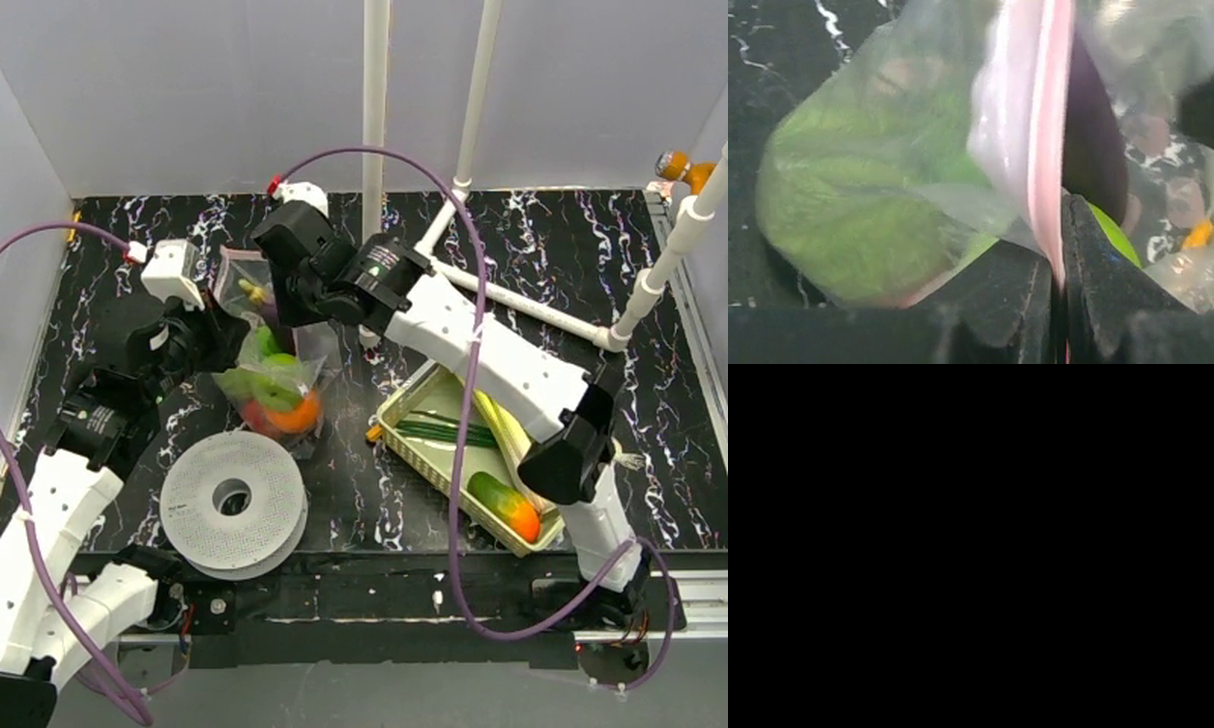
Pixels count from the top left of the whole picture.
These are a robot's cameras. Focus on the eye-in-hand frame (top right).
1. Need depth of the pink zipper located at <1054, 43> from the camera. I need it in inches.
I'd say 3.9 in.
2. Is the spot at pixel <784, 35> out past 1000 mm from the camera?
No
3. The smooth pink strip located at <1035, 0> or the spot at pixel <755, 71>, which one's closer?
The smooth pink strip located at <1035, 0> is nearer.
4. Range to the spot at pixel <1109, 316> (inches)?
Looks like 3.0 in.
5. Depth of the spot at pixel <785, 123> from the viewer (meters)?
Maybe 0.386 m.
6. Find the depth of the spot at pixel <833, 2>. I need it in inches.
Close to 16.6 in.
